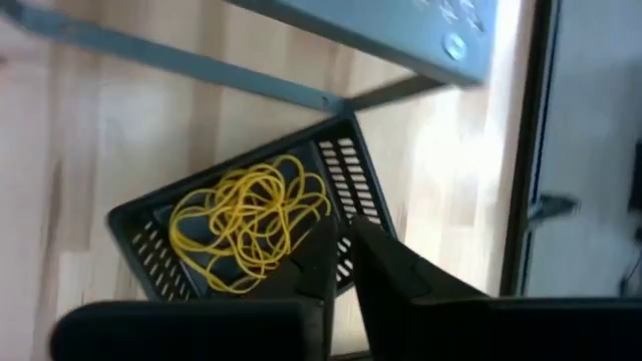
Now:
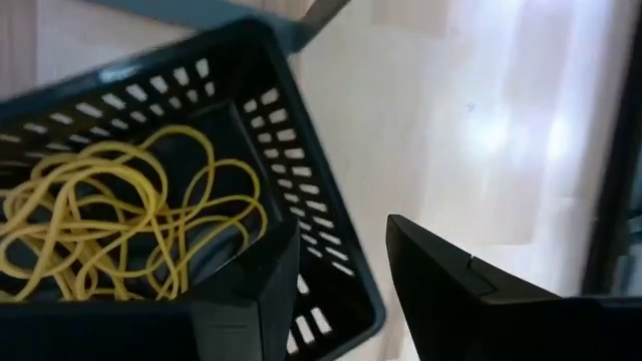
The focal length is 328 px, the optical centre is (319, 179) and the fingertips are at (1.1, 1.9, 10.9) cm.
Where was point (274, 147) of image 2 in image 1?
[338, 166]
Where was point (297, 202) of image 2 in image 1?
[350, 196]
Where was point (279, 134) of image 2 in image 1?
[346, 159]
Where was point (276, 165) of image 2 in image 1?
[336, 176]
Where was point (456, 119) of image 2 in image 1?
[428, 150]
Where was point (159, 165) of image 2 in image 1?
[281, 176]
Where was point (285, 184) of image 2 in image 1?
[341, 186]
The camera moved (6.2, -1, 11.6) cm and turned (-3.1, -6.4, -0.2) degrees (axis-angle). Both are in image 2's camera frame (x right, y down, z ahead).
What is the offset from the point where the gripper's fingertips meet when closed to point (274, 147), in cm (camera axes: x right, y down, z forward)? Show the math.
Match in image 1: (338, 166)
Lens distortion: small
With the camera's turn undone = (338, 166) rotated by (3.1, 6.4, 0.2) degrees = (375, 148)
Disparity in x = 375 − 274 = 101 px
Pixels from centre = 375 − 319 = 56 px
Depth = (focal length × move right − pixels from centre × move ahead) ÷ disparity = (328 × 6.2 − 56 × 11.6) ÷ 101 = (2033.6 − 649.6) ÷ 101 = 1384 ÷ 101 = 13.7 cm
Right of the camera = (x − centre x) × depth ÷ focal length = (274 − 319) × 13.7 ÷ 328 = -1.9 cm
Down from the camera = (y − centre y) × depth ÷ focal length = (147 − 179) × 13.7 ÷ 328 = -1.3 cm
From the fingertips = (right, down, depth) − fingertips = (-1.9, -1.3, 13.7) − (1.1, 1.9, 10.9) = (-3.0, -3.2, 2.8) cm
Is that point where the fingertips would close? no
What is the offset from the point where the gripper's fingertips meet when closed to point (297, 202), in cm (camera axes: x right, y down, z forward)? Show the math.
Match in image 1: (350, 196)
Lens distortion: small
With the camera's turn undone = (350, 196) rotated by (3.1, 6.4, 0.2) degrees = (387, 179)
Disparity in x = 387 − 297 = 90 px
Pixels from centre = 387 − 319 = 68 px
Depth = (focal length × move right − pixels from centre × move ahead) ÷ disparity = (328 × 6.2 − 68 × 11.6) ÷ 90 = (2033.6 − 788.8) ÷ 90 = 1244.8 ÷ 90 = 13.8 cm
Right of the camera = (x − centre x) × depth ÷ focal length = (297 − 319) × 13.8 ÷ 328 = -0.9 cm
Down from the camera = (y − centre y) × depth ÷ focal length = (202 − 179) × 13.8 ÷ 328 = 1.0 cm
From the fingertips = (right, down, depth) − fingertips = (-0.9, 1.0, 13.8) − (1.1, 1.9, 10.9) = (-2.0, -0.9, 2.9) cm
Is that point where the fingertips would close? no
